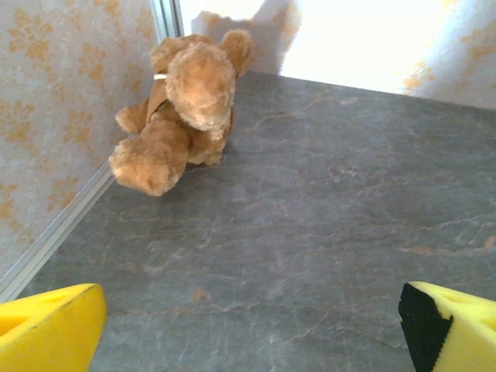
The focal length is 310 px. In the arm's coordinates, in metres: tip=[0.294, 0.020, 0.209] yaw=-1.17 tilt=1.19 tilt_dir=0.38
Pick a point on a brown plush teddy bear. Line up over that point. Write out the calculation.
Brown plush teddy bear: pixel (186, 108)
Going straight down, the gripper lands: below the picture
Error right in the picture: about -0.054 m
Error up in the picture: about 0.205 m
Picture right, in the arm's axes = (cos(yaw), sin(yaw)) = (cos(-1.17), sin(-1.17)) = (0.390, -0.921)
Picture up, in the arm's axes = (-sin(yaw), cos(yaw)) = (0.921, 0.390)
Move = error right * picture right + error up * picture up = -0.054 * (0.390, -0.921) + 0.205 * (0.921, 0.390) = (0.168, 0.130) m
Target = tip + move = (0.294, 0.020) + (0.168, 0.130) = (0.462, 0.150) m
Distance to move = sqrt(0.168^2 + 0.130^2) = 0.212 m
Lined up already (within 0.02 m)? 0.212 >= 0.02, so no
